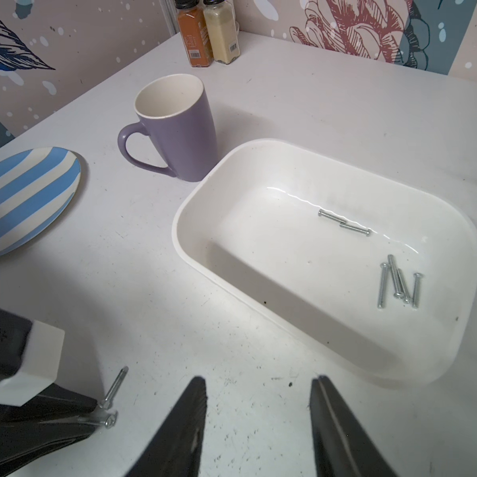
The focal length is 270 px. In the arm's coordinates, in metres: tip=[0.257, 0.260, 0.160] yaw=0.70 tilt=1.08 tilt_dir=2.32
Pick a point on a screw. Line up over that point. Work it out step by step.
Screw: at (418, 275)
Where the gripper would land: (275, 417)
Error right in the image ≈ 0.143 m
Error up in the image ≈ 0.107 m
Image right, in the arm's axes = (cos(yaw), sin(yaw)) = (cos(0.70), sin(0.70)) = (0.765, 0.644)
Image up, in the arm's axes = (-sin(yaw), cos(yaw)) = (-0.644, 0.765)
Move = error right × image right + error up × image up = 0.143 × (0.765, 0.644) + 0.107 × (-0.644, 0.765) = (0.040, 0.174) m
New position = tip + move = (0.257, 0.260) + (0.040, 0.174) = (0.297, 0.434) m
Distance to move = √(0.040² + 0.174²) = 0.179 m
Already lined up (within 0.02 m)? 0.179 ≥ 0.02, so no
